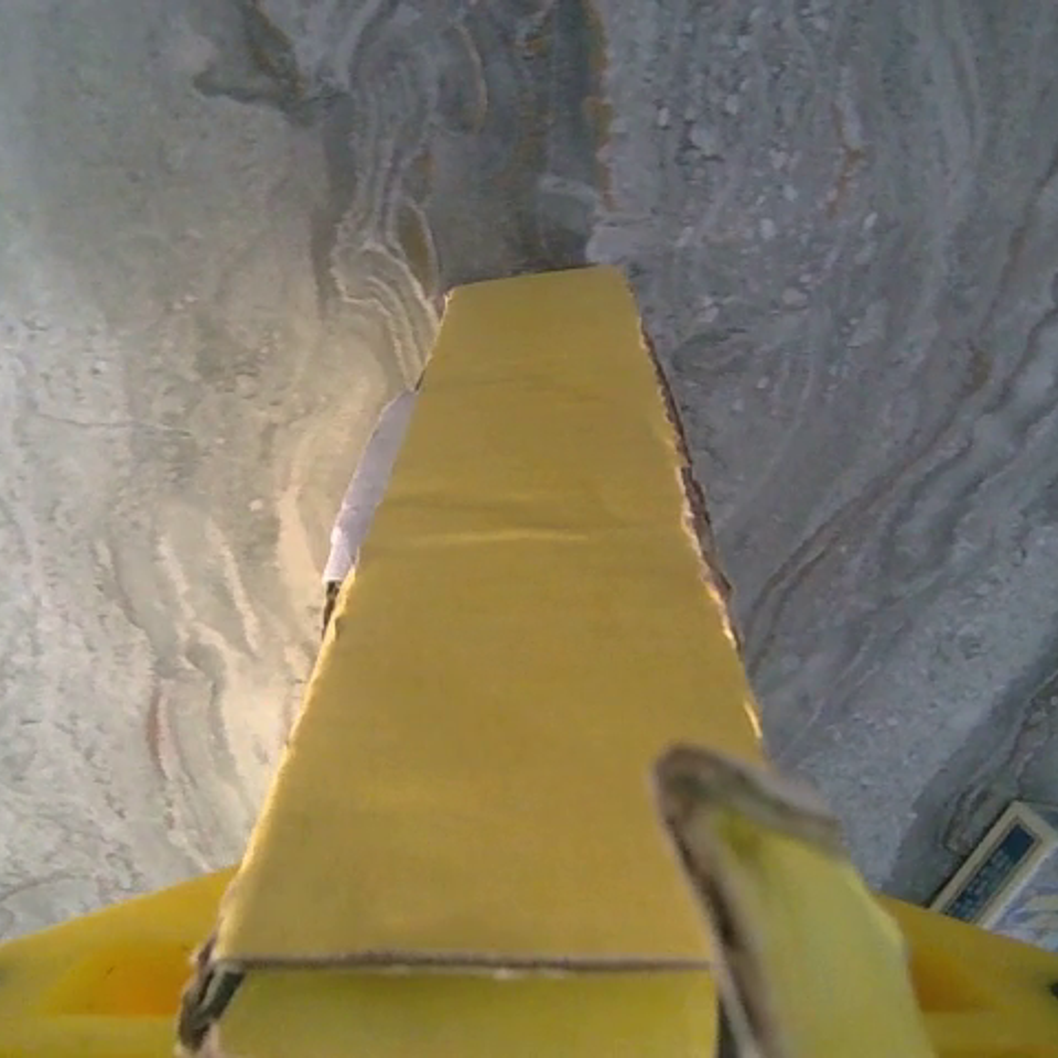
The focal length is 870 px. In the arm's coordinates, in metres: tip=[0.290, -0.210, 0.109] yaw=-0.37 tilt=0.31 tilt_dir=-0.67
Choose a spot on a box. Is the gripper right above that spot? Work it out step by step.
Box: pixel (1052, 871)
Going straight down, the gripper lands at: (345, 476)
Offset right in the image ≈ 0.209 m
Offset up in the image ≈ -0.159 m
Image right, in the arm's axes = (cos(yaw), sin(yaw)) = (cos(-0.37), sin(-0.37)) = (0.932, -0.362)
Image up, in the arm's axes = (-sin(yaw), cos(yaw)) = (0.362, 0.932)
Move = offset right · image right + offset up · image up = 0.209 · (0.932, -0.362) + (-0.159) · (0.362, 0.932) = (0.137, -0.224) m
Target = tip + move = (0.290, -0.210) + (0.137, -0.224) = (0.427, -0.434) m
Distance to move = √(0.137² + (-0.224)²) = 0.263 m
Lined up (within 0.02 m)? 0.263 ≥ 0.02, so no
